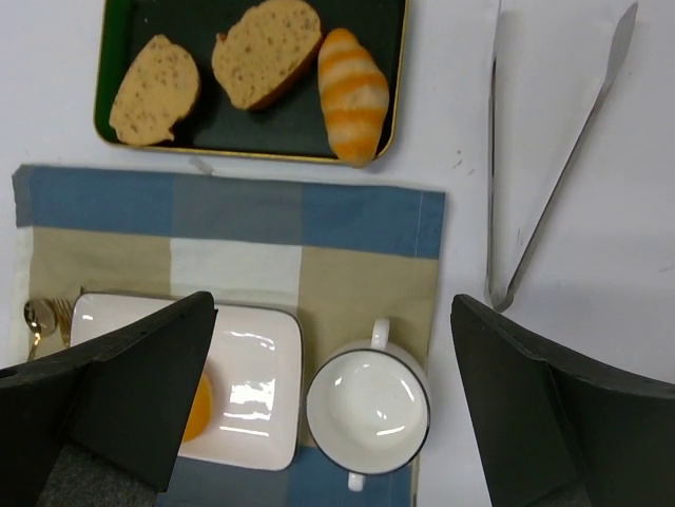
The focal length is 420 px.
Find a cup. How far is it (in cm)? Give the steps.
Position in the image: (369, 407)
Edge pixels: (318, 448), (422, 368)
Apparent span = √((422 − 318)² + (448 − 368)²) = 131 px
Physical span ≈ 11.2 cm
Depth = focal length × physical span / apparent span = 420 × 11.2 / 131 = 35.9 cm
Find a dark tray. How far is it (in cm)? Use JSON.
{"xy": [287, 131], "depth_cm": 40.2}
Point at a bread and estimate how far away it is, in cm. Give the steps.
Position in the image: (158, 92)
Edge pixels: (127, 142), (183, 49)
Apparent span = √((183 − 127)² + (142 − 49)²) = 109 px
Physical span ≈ 10.8 cm
Depth = focal length × physical span / apparent span = 420 × 10.8 / 109 = 41.6 cm
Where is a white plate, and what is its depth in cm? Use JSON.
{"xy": [254, 359], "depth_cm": 40.1}
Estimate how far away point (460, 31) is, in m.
0.38
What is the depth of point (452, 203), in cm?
38.2
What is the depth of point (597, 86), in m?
0.36
